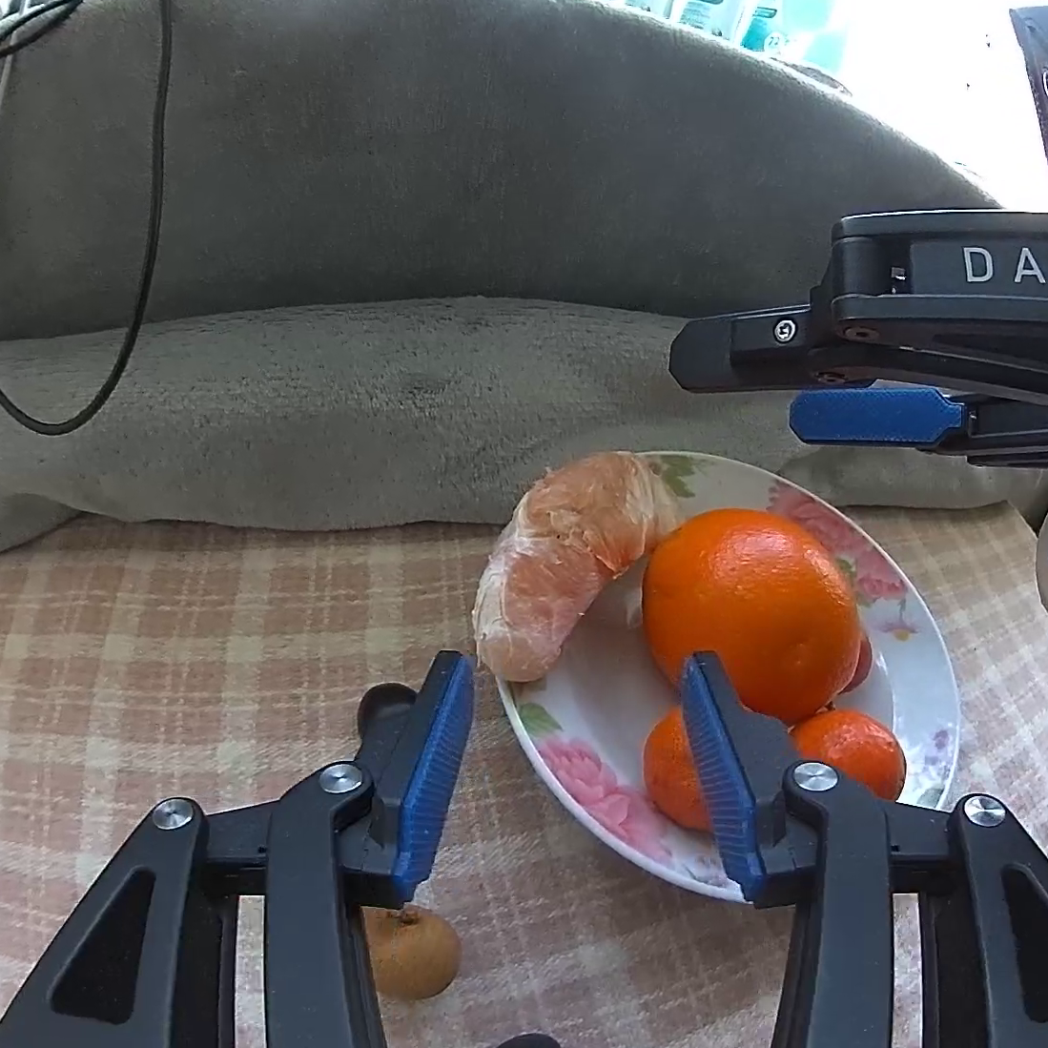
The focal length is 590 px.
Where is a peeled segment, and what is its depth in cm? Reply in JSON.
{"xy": [586, 520], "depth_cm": 17.2}
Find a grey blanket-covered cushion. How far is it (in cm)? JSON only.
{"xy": [406, 162], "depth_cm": 17.0}
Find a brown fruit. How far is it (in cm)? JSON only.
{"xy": [411, 946], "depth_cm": 10.5}
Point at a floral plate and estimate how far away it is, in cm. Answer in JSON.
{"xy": [581, 722], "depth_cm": 16.5}
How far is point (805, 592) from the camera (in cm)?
15.8
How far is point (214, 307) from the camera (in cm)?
18.1
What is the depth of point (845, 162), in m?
0.209
